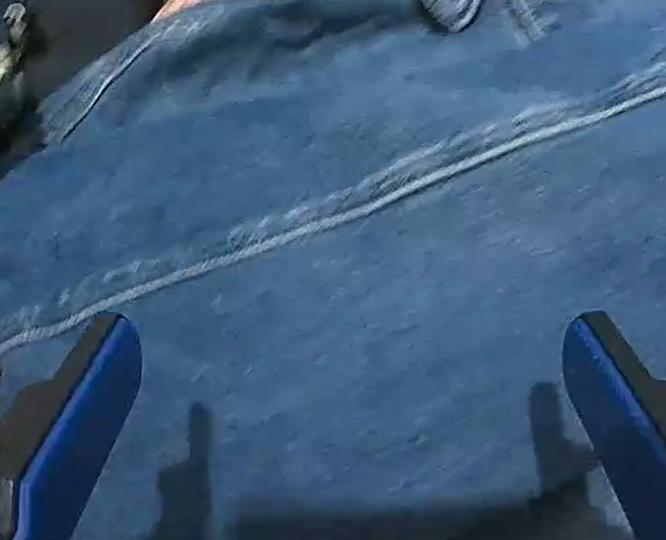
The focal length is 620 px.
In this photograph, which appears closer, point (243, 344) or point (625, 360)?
point (625, 360)

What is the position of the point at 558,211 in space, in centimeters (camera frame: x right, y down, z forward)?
(6.8, -1.6, 17.8)

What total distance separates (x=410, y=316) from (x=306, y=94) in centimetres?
10.1

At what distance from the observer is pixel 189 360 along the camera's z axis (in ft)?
0.60

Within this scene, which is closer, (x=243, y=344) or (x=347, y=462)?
(x=347, y=462)

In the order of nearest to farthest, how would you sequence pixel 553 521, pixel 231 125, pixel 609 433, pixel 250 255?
pixel 609 433 → pixel 553 521 → pixel 250 255 → pixel 231 125

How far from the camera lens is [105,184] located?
0.22 m

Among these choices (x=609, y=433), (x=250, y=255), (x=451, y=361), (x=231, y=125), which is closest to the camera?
(x=609, y=433)

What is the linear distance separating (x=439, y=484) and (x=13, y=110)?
201 mm

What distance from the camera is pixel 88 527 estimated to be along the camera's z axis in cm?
16.3

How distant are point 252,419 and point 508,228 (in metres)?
0.09

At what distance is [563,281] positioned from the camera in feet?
0.56

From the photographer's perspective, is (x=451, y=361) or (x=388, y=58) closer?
(x=451, y=361)

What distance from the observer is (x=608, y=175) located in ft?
0.58

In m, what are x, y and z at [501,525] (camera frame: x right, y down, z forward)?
(0.043, 0.069, 0.149)

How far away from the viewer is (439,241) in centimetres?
18.5

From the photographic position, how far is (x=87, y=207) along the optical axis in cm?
22.1

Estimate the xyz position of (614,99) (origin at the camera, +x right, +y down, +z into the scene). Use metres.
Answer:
(0.095, -0.055, 0.186)

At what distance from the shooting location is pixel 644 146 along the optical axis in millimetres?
174

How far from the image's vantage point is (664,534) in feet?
0.23

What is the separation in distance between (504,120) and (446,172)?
27mm

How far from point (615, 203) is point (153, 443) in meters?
0.15

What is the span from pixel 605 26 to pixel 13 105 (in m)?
0.24
